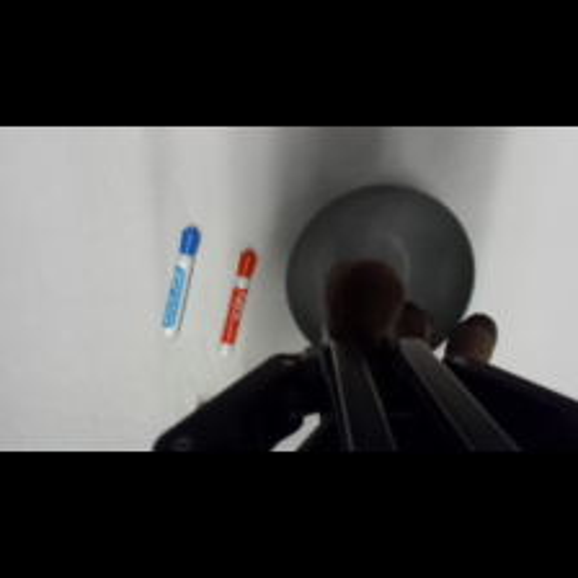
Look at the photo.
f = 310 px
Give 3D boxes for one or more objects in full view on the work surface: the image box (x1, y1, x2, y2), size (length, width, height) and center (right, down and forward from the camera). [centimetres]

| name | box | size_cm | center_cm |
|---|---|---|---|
| red marker | [219, 250, 258, 356] | [12.2, 1.9, 1.6] | [-5.7, 1.7, 35.2] |
| blue marker | [163, 227, 201, 338] | [12.4, 2.2, 1.5] | [-12.0, -0.6, 34.8] |

